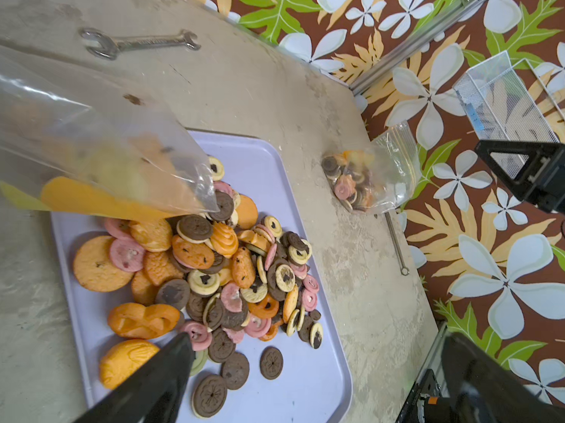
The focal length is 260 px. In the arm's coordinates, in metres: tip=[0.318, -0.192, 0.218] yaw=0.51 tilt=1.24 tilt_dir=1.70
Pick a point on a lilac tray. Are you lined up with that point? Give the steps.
Lilac tray: pixel (300, 403)
Going straight down, the gripper lands at: (137, 371)
Offset right in the picture ≈ 0.185 m
Offset up in the picture ≈ -0.024 m
Picture right, in the arm's axes = (cos(yaw), sin(yaw)) = (cos(0.51), sin(0.51)) = (0.873, 0.488)
Picture up, in the arm's axes = (-sin(yaw), cos(yaw)) = (-0.488, 0.873)
Move = offset right × picture right + offset up × picture up = 0.185 × (0.873, 0.488) + (-0.024) × (-0.488, 0.873) = (0.173, 0.069) m
Goal = tip + move = (0.318, -0.192) + (0.173, 0.069) = (0.491, -0.123) m
Length of the move = √(0.173² + 0.069²) = 0.186 m
Lined up (within 0.02 m)? 0.186 ≥ 0.02, so no
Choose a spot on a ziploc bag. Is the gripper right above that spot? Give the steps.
Ziploc bag: pixel (69, 140)
Going straight down, the gripper lands at: (137, 371)
Offset right in the picture ≈ -0.101 m
Offset up in the picture ≈ 0.096 m
Picture right, in the arm's axes = (cos(yaw), sin(yaw)) = (cos(0.51), sin(0.51)) = (0.873, 0.488)
Picture up, in the arm's axes = (-sin(yaw), cos(yaw)) = (-0.488, 0.873)
Move = offset right × picture right + offset up × picture up = -0.101 × (0.873, 0.488) + 0.096 × (-0.488, 0.873) = (-0.135, 0.035) m
Goal = tip + move = (0.318, -0.192) + (-0.135, 0.035) = (0.183, -0.157) m
Length of the move = √((-0.135)² + 0.035²) = 0.139 m
Lined up (within 0.02 m)? 0.139 ≥ 0.02, so no
